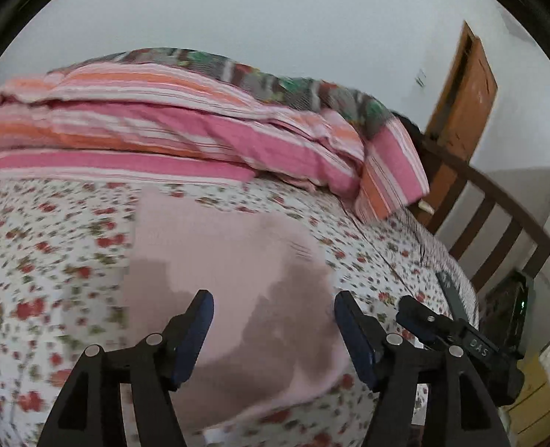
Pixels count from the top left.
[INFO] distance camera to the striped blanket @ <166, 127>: 15.7 inches
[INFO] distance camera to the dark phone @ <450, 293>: 15.0 inches
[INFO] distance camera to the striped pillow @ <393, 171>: 20.1 inches
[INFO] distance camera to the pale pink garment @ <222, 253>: 10.4 inches
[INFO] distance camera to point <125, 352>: 2.4 inches
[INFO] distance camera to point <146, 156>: 16.3 inches
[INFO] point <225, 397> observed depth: 5.4 inches
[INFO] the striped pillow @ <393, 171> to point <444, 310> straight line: 13.7 inches
